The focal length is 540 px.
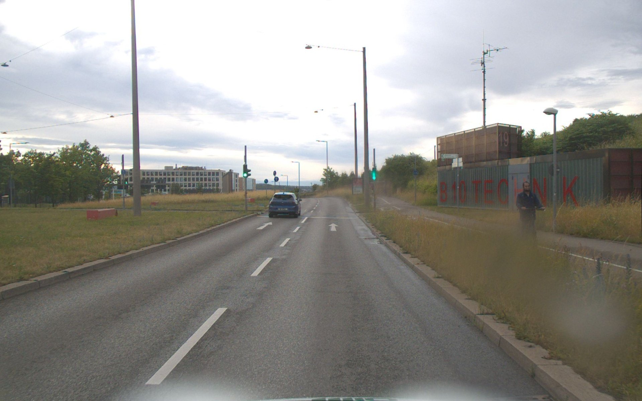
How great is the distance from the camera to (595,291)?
6889 mm

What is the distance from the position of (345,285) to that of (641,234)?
1063 cm

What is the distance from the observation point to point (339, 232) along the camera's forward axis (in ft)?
70.9

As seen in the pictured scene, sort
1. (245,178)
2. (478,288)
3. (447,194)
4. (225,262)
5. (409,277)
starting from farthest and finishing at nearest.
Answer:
1. (447,194)
2. (245,178)
3. (225,262)
4. (409,277)
5. (478,288)

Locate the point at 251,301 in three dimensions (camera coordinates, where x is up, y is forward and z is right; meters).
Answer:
(-1.41, 7.67, -1.06)

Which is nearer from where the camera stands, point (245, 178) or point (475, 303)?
point (475, 303)

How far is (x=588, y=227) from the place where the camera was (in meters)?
17.3

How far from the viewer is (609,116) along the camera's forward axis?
1378 inches

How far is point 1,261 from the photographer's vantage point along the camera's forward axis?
32.6 feet

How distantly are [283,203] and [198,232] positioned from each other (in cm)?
1207

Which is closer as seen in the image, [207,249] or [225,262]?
[225,262]

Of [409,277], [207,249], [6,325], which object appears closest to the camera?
[6,325]

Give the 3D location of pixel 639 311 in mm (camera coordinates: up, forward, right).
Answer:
(-1098, 5431, 3153)

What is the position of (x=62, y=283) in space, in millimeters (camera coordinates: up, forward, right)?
(-1371, 8961, -4383)

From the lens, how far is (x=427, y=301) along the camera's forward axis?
7.93 meters

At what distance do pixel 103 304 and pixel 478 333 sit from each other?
194 inches

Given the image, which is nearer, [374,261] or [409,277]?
[409,277]

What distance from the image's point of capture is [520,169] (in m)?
31.3

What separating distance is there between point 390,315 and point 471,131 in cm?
3288

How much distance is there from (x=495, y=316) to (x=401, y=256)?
732cm

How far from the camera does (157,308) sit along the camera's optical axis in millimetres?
7060

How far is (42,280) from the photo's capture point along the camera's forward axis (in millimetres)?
8686

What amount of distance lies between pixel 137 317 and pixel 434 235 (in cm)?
919
